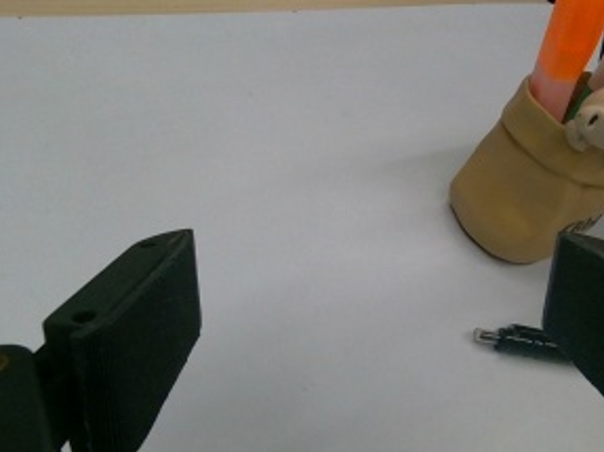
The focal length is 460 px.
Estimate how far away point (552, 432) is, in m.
0.190
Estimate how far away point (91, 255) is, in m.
0.199
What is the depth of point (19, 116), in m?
0.244
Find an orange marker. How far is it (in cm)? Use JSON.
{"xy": [558, 47], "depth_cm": 18.6}
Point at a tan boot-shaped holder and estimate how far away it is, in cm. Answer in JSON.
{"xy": [537, 188], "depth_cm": 21.1}
